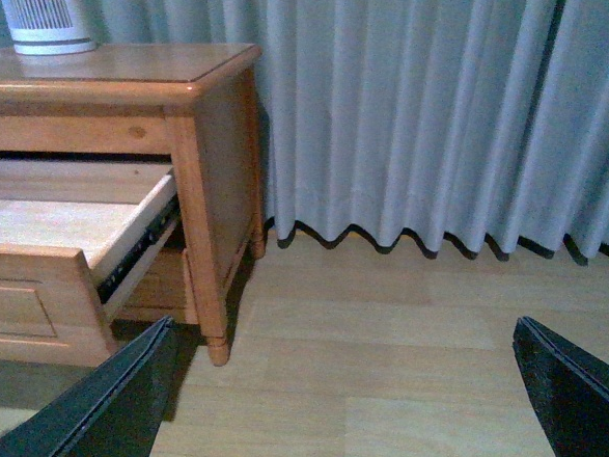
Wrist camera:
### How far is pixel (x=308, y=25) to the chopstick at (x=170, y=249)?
I can't spot any chopstick.

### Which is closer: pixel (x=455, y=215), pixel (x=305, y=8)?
pixel (x=305, y=8)

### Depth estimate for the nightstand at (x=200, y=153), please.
0.548 m

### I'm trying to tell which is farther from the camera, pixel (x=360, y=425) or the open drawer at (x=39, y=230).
pixel (x=360, y=425)

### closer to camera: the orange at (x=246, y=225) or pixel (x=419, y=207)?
This image doesn't seem to have an orange in it.

